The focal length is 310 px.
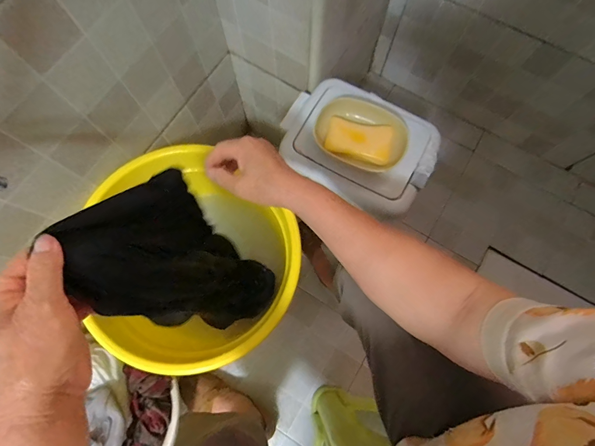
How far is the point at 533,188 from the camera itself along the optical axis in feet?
2.941

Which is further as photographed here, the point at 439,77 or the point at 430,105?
the point at 430,105

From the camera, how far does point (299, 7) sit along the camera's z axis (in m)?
0.460

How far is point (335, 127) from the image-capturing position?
20.69 inches

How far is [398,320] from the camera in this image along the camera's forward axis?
0.342m

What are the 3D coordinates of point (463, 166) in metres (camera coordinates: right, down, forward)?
(0.490, -0.166, 0.927)

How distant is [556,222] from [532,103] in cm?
33.7

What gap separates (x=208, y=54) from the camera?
0.598m

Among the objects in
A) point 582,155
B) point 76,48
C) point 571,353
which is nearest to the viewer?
point 571,353

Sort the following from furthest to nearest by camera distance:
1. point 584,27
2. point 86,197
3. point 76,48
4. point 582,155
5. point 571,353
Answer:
1. point 582,155
2. point 584,27
3. point 86,197
4. point 76,48
5. point 571,353

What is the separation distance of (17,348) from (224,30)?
59.9 cm

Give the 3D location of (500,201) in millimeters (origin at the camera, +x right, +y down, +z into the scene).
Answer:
(592, -63, 917)

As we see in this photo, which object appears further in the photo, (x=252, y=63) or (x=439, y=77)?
(x=439, y=77)

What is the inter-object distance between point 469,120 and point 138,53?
0.883 meters

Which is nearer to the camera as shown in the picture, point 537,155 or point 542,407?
point 542,407

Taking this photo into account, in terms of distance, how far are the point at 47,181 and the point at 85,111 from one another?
4.49 inches

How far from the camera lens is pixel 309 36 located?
499 mm

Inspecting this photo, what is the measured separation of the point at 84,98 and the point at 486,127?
3.224 feet

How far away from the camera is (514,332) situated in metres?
0.252

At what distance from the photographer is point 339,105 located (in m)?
0.525

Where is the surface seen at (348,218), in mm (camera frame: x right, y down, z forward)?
(54, -5, 333)

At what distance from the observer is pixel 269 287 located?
25.58 inches

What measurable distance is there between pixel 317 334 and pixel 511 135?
30.39 inches
